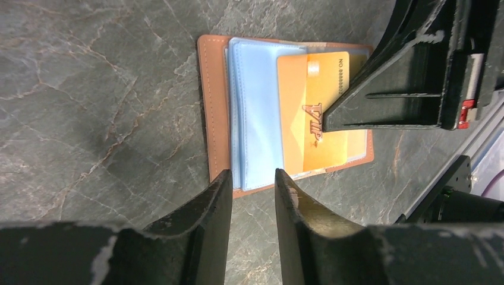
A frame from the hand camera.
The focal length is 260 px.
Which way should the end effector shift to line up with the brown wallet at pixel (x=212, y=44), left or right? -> Left.
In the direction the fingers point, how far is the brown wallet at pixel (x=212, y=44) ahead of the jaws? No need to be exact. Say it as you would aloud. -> Six centimetres.
